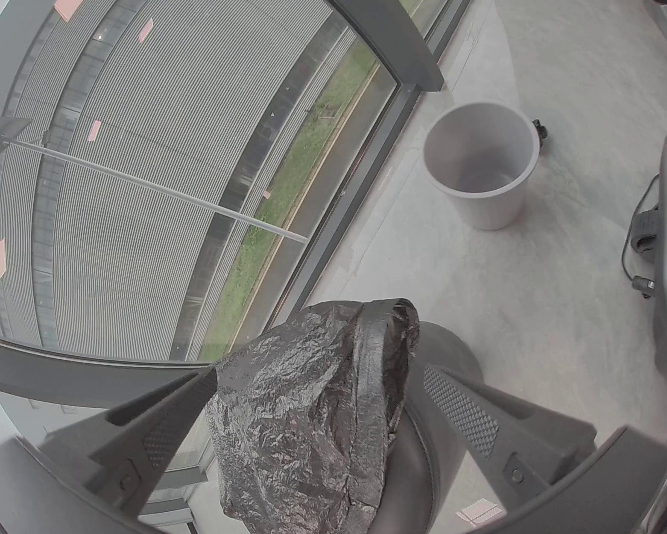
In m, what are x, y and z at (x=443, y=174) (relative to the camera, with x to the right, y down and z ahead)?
(0.254, -0.208, 0.456)

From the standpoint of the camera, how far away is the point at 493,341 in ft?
1.49

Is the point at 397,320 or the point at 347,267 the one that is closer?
the point at 397,320

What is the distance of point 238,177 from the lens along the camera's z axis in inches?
21.62

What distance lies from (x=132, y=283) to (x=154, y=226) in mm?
180

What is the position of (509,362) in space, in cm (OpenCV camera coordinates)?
(41.2, 22.3, 41.7)

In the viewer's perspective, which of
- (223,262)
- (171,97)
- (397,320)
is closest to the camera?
(397,320)

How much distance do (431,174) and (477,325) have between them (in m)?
0.37

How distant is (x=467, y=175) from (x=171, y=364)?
1123mm

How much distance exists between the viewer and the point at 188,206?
49.8 cm

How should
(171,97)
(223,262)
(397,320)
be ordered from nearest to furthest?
1. (397,320)
2. (171,97)
3. (223,262)

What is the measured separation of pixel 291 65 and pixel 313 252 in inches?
24.06

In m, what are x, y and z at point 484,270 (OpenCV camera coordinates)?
(0.379, 0.012, 0.498)

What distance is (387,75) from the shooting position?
66.1cm

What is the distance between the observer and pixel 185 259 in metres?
0.55

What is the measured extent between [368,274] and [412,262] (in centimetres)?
14.8

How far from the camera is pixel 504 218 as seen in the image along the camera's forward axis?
1.366 feet

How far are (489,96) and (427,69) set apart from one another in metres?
0.23

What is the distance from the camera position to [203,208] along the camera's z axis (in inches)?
20.67

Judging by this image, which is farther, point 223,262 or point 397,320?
point 223,262

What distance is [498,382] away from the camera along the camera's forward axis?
1.382 ft

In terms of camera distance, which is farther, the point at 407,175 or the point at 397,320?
the point at 407,175

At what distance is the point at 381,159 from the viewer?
72.9 cm
